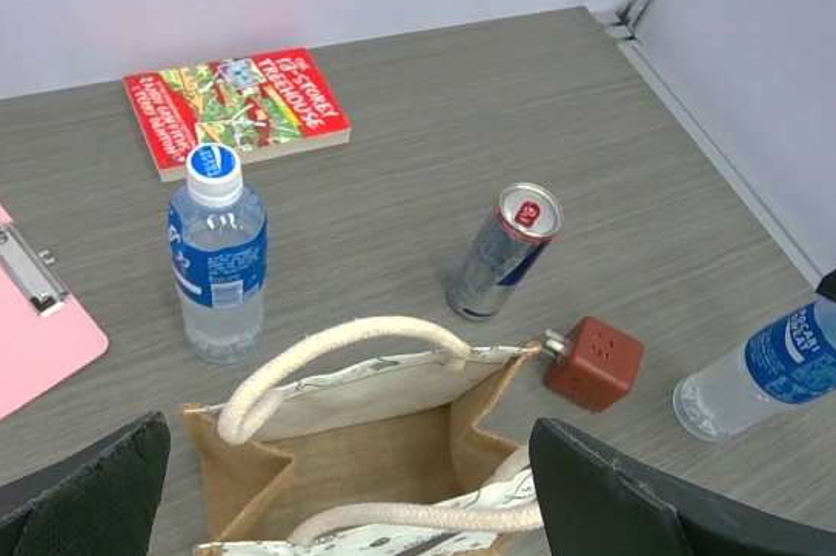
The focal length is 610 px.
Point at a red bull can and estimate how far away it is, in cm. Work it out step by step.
Location: (503, 254)
Opposite edges: (476, 237), (531, 268)
Size in the image = √((531 - 476)² + (268 - 237)²) = 63 px
Real size ≈ 5.0 cm
Distance = focal length × real size / size in the image = 610 × 5.0 / 63 = 48.4 cm
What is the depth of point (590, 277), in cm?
61.0
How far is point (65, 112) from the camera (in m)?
0.585
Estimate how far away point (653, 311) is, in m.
0.604
